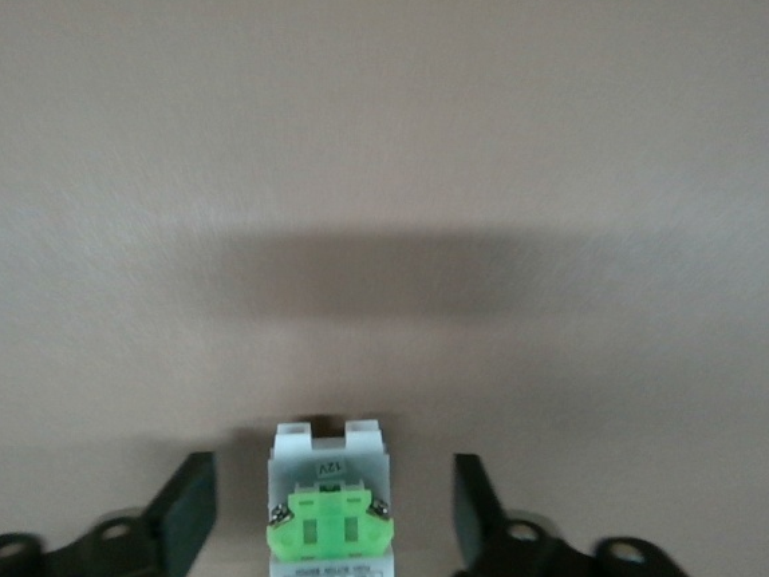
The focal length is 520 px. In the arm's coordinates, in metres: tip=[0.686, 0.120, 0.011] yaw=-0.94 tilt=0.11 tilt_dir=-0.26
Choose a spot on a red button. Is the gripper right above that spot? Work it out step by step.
Red button: at (331, 524)
Going straight down, the gripper lands at: (333, 492)
Offset right in the picture ≈ -0.001 m
Offset up in the picture ≈ -0.005 m
Picture right, in the arm's axes = (cos(yaw), sin(yaw)) = (cos(-0.94), sin(-0.94)) = (0.590, -0.808)
Picture up, in the arm's axes = (-sin(yaw), cos(yaw)) = (0.808, 0.590)
Move = offset right · picture right + offset up · picture up = -0.001 · (0.590, -0.808) + (-0.005) · (0.808, 0.590) = (-0.005, -0.002) m
New position = tip + move = (0.686, 0.120) + (-0.005, -0.002) = (0.681, 0.118) m
Length of the move = √((-0.005)² + (-0.002)²) = 0.005 m
Lined up (within 0.02 m)? 0.005 < 0.02, so yes
